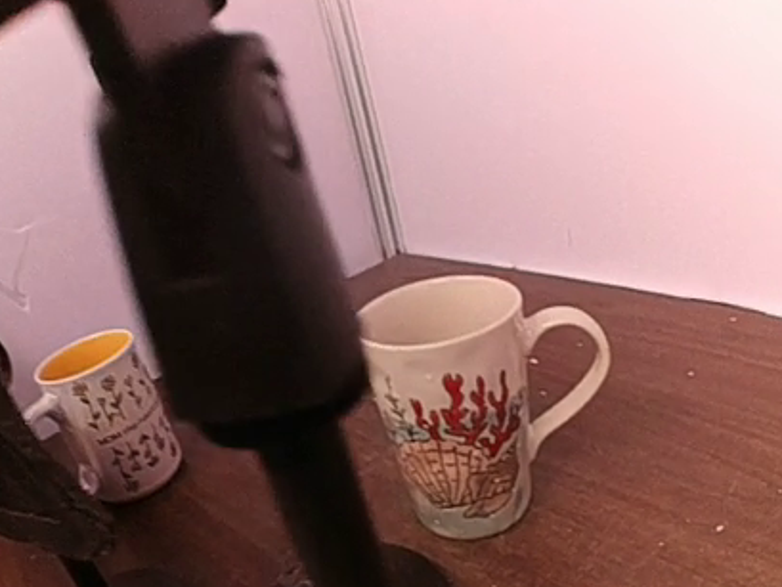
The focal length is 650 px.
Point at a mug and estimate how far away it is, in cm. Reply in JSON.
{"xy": [446, 436], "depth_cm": 34.0}
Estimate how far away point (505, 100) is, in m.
0.703
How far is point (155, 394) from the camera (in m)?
0.499
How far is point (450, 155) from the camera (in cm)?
80.6
